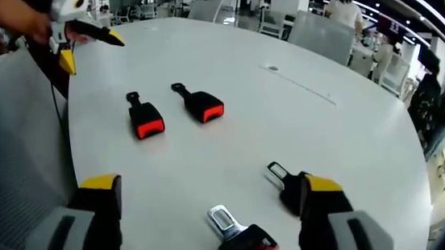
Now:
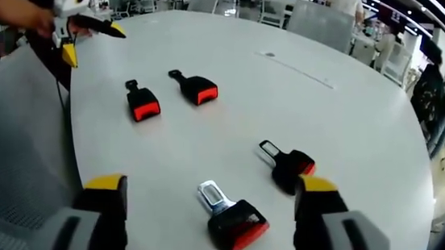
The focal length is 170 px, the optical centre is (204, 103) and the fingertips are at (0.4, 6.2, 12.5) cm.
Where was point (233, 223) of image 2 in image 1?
[245, 248]
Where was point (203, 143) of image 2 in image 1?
[210, 165]
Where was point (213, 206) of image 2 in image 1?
[223, 230]
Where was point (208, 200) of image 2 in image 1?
[218, 225]
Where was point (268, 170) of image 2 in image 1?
[276, 193]
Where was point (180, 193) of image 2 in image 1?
[189, 218]
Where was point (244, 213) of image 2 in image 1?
[256, 237]
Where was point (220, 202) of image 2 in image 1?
[231, 226]
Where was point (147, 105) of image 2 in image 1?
[151, 122]
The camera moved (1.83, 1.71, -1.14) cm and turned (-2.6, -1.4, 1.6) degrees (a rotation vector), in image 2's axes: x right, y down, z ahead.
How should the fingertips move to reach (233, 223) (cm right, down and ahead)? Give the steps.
In image 1: (245, 248)
Lens distortion: too large to triangulate
Estimated depth ≈ 12.7 cm
Right of the camera ≈ 2.7 cm
Down from the camera ≈ 11.2 cm
Offset = (right, down, depth) - fingertips = (2.7, 11.2, 12.7) - (0.4, 6.2, 12.5) = (2.3, 5.0, 0.2) cm
Would the fingertips close on that exact spot? no
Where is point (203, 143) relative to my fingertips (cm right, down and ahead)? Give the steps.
In image 1: (210, 165)
Lens distortion: small
Without the rotation = (210, 165) rotated by (2.6, 1.4, -1.6) degrees = (216, 156)
Disparity in x = 216 - 203 = 13 px
Pixels from centre = 216 - 204 = 12 px
Depth = (focal length × move right - pixels from centre × move ahead) / disparity = (170 × 1.83 - 12 × (-1.14)) / 13 = (311.1 - (-13.68)) / 13 = 324.78 / 13 = 25.0 cm
Right of the camera ≈ -0.1 cm
Down from the camera ≈ 6.1 cm
Offset = (right, down, depth) - fingertips = (-0.1, 6.1, 25.0) - (0.4, 6.2, 12.5) = (-0.5, -0.1, 12.5) cm
Would the fingertips close on that exact spot? no
